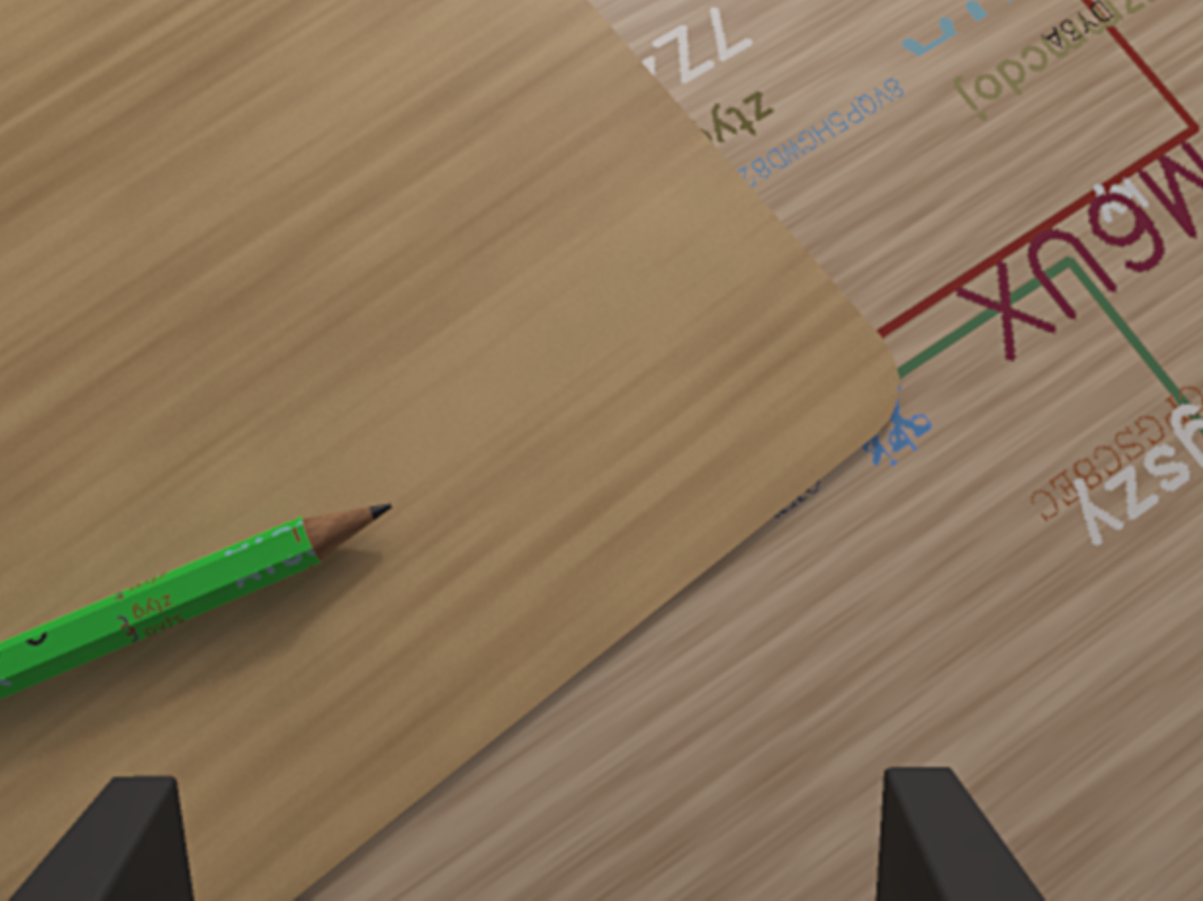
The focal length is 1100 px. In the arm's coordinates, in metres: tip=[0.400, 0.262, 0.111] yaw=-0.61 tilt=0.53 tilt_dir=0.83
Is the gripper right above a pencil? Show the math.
Pencil: pixel (37, 654)
Going straight down, the gripper lands at: (523, 811)
Offset right in the picture: about -0.076 m
Offset up in the picture: about 0.025 m
Picture right, in the arm's axes = (cos(yaw), sin(yaw)) = (cos(-0.61), sin(-0.61)) = (0.820, -0.573)
Picture up, in the arm's axes = (-sin(yaw), cos(yaw)) = (0.573, 0.820)
Move = offset right * picture right + offset up * picture up = -0.076 * (0.820, -0.573) + 0.025 * (0.573, 0.820) = (-0.048, 0.064) m
Goal = tip + move = (0.400, 0.262) + (-0.048, 0.064) = (0.352, 0.326) m
Length of the move = sqrt((-0.048)^2 + 0.064^2) = 0.080 m
Lined up (within 0.02 m)? 0.080 >= 0.02, so no
